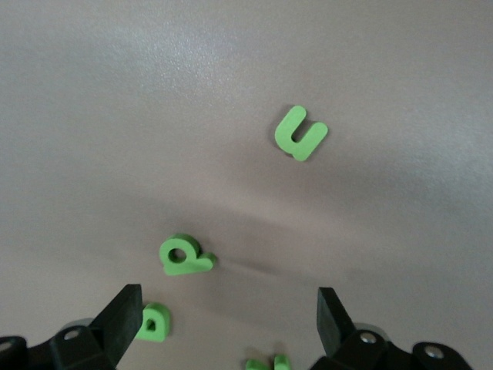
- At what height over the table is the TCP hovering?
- 0.030 m
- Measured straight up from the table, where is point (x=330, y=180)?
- 0.000 m
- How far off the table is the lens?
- 0.173 m
